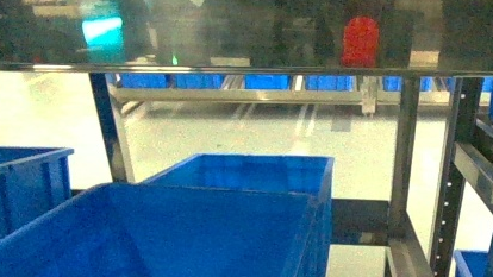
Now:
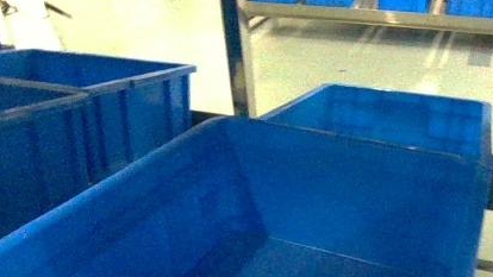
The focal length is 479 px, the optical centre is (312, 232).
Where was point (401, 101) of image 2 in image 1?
[263, 163]
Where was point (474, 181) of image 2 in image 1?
[308, 209]
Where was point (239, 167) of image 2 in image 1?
[122, 224]
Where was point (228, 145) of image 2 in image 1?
[110, 207]
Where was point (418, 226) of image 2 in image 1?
[277, 253]
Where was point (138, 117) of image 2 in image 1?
[19, 197]
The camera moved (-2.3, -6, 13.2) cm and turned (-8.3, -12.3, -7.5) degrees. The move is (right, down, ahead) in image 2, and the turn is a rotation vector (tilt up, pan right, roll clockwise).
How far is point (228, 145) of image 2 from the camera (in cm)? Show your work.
Same point in image 1: (110, 207)
Lens distortion: small
Without the rotation = (110, 207) rotated by (8.3, 12.3, 7.5) degrees = (229, 121)
Shift in y = 121 - 145 = -24 px
Pixels from centre = 121 - 232 = -111 px
Depth = (focal length · move down - pixels from centre · move ahead) / shift = (479 · (-6) - (-111) · 13.2) / (-24) = (-2874 - (-1465.2)) / (-24) = -1408.8 / (-24) = 58.7 cm
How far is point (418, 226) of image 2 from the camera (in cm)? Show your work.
Same point in image 1: (277, 253)
Lens distortion: small
Without the rotation = (277, 253) rotated by (8.3, 12.3, 7.5) degrees = (382, 185)
Shift in y = 185 - 226 = -41 px
Pixels from centre = 185 - 232 = -47 px
Depth = (focal length · move down - pixels from centre · move ahead) / shift = (479 · (-6) - (-47) · 13.2) / (-41) = (-2874 - (-620.4)) / (-41) = -2253.6 / (-41) = 55.0 cm
